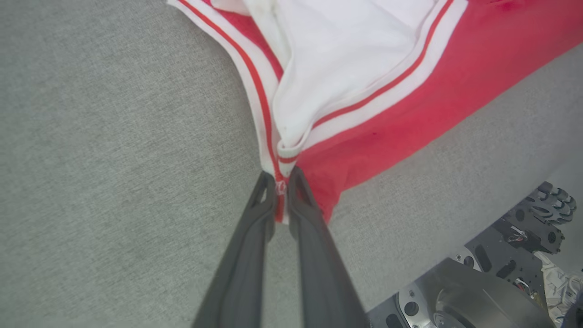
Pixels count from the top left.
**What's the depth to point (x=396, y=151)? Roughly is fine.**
~17 centimetres.

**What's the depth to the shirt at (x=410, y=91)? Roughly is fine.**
~16 centimetres.

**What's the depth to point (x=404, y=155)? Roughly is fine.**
~17 centimetres.

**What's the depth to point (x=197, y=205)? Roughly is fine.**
~15 centimetres.

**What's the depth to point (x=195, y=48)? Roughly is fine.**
~15 centimetres.

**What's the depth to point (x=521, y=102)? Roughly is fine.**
~20 centimetres.

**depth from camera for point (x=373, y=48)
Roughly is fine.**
~15 centimetres.

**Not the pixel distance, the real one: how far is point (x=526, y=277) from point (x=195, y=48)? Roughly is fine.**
~77 centimetres.

